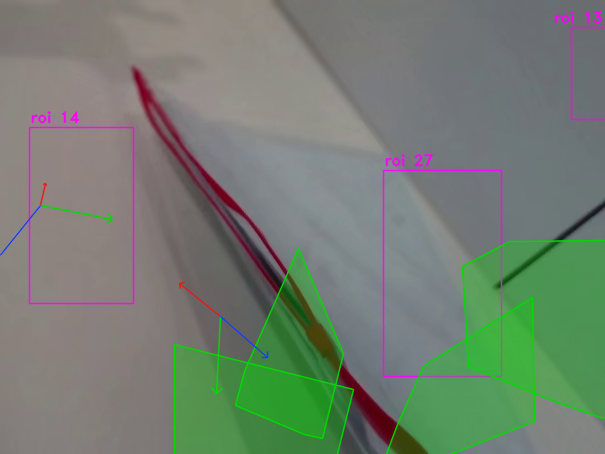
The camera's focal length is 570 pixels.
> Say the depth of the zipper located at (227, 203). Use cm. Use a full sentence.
By my estimate, the zipper located at (227, 203) is 34 centimeters from the camera.
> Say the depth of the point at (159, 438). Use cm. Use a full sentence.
The point at (159, 438) is at a depth of 24 centimeters.
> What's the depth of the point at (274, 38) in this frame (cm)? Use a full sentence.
The estimated depth of the point at (274, 38) from the camera is 49 centimeters.
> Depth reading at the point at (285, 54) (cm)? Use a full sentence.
The range from the camera to the point at (285, 54) is 48 centimeters.
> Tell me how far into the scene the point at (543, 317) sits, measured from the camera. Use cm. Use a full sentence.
By my estimate, the point at (543, 317) is 42 centimeters from the camera.
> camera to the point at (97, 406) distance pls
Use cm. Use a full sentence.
In this image, the depth of the point at (97, 406) is roughly 24 centimeters.
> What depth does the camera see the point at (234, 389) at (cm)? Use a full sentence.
The estimated depth of the point at (234, 389) from the camera is 27 centimeters.
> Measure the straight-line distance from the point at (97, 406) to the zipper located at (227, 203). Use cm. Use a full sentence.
The straight-line distance between the point at (97, 406) and the zipper located at (227, 203) is 14 centimeters.
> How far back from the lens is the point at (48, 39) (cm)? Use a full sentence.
From the viewpoint of this photo, the point at (48, 39) is 35 centimeters away.
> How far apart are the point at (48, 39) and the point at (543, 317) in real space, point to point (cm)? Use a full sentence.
The actual distance between the point at (48, 39) and the point at (543, 317) is close to 38 centimeters.
